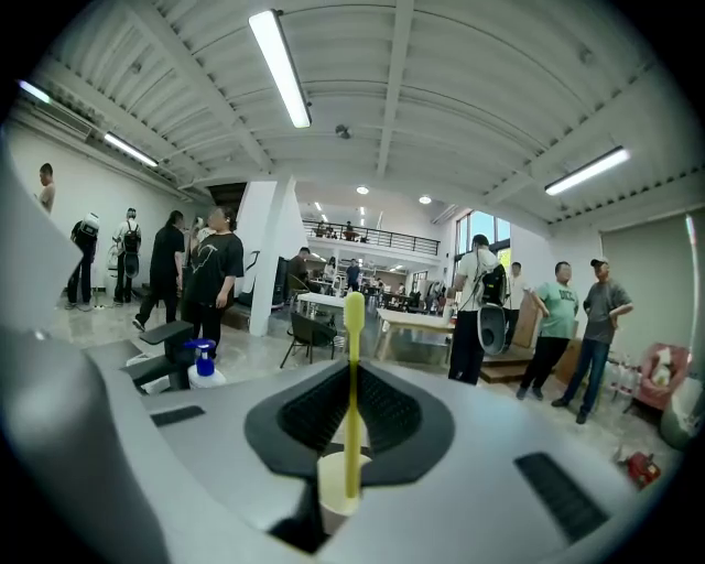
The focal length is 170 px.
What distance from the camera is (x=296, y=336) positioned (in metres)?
1.60

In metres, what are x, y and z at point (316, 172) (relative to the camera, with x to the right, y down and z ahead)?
(-0.544, -1.642, 2.225)

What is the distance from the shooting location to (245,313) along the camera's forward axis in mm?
2312

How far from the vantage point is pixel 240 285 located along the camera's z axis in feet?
8.95

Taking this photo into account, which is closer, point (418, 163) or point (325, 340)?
point (325, 340)

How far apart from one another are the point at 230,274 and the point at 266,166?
2006 mm

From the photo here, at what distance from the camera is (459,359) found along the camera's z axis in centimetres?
131.7

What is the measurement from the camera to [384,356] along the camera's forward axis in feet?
5.48

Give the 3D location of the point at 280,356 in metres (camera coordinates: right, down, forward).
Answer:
(-0.890, 0.934, 1.846)

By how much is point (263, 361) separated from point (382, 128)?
110.70 inches

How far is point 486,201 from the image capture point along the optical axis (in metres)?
2.12

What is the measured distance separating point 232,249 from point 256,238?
184.6 centimetres

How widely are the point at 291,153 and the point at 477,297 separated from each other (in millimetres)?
2986

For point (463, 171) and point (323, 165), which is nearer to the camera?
point (463, 171)

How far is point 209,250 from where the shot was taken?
117.5 centimetres

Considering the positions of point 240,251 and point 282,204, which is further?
point 282,204

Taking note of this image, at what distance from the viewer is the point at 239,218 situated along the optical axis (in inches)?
96.54

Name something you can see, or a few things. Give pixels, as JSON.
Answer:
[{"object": "bottle", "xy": [201, 365]}, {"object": "toothbrush", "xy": [353, 376]}, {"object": "cup", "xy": [336, 492]}]
